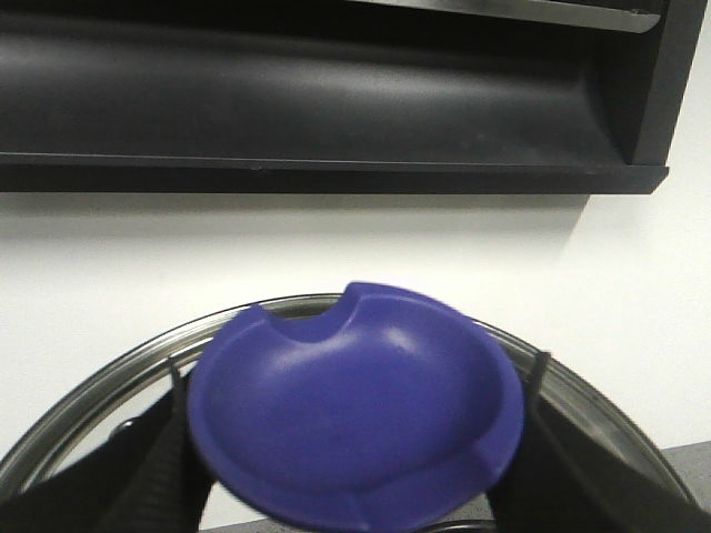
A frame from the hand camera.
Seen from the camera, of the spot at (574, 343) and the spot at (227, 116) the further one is the spot at (574, 343).
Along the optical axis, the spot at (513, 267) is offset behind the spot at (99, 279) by 0.104 meters.
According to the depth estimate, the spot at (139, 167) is 0.322 meters from the camera.
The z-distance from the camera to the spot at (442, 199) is 0.469 meters.
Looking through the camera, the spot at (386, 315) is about 0.109 meters away.
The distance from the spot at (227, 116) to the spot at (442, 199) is 0.199 meters.
